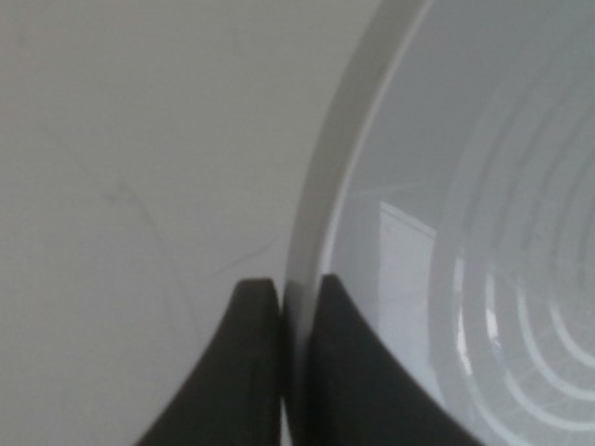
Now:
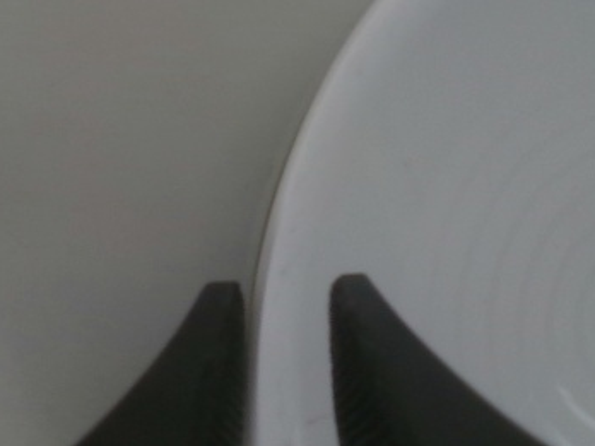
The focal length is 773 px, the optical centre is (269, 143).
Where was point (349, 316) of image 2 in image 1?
on the gripper
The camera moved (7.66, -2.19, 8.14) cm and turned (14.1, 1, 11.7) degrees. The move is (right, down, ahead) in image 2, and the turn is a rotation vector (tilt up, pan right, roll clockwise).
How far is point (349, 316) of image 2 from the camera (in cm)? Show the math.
In image 1: it moves with the camera, so can't triangulate
Depth by eye ≈ 10.2 cm
